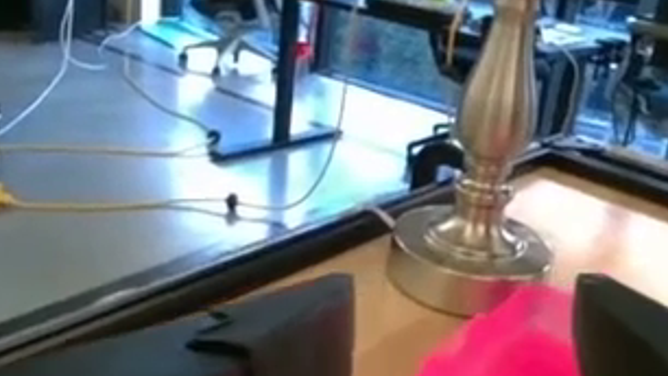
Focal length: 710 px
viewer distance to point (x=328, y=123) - 371.7 centimeters.
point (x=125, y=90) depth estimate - 400.4 centimeters.
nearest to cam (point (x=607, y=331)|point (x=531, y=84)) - Point (x=607, y=331).
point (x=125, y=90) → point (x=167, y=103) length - 30.4 centimeters.
